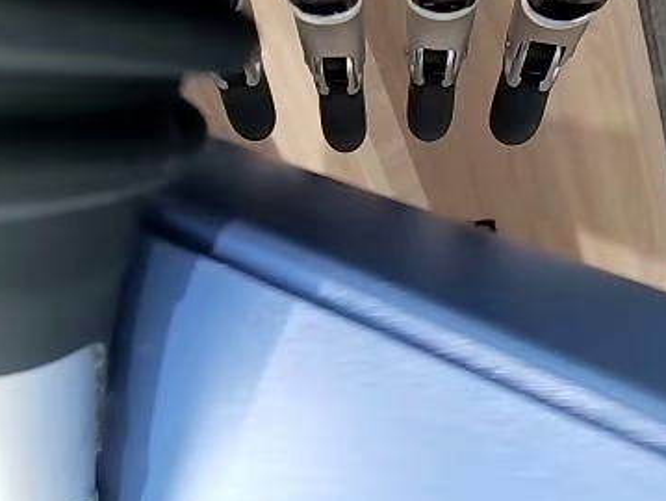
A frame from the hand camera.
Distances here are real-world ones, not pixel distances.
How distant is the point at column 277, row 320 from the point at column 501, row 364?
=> Around 0.031m, point to point.
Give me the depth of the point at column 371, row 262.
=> 0.075m or so.
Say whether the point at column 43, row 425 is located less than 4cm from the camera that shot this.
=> Nope
